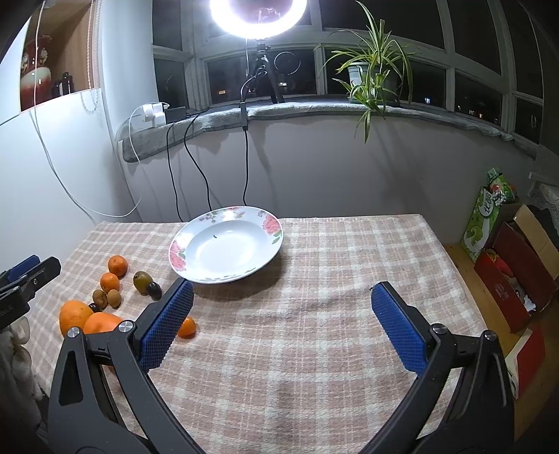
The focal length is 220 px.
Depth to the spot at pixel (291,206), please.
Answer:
0.590m from the camera.
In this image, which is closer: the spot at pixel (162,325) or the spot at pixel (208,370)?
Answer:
Should be the spot at pixel (162,325).
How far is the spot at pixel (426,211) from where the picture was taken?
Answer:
The camera is 0.556m from the spot at pixel (426,211).
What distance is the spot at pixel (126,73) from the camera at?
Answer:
The camera is 0.466m from the spot at pixel (126,73).
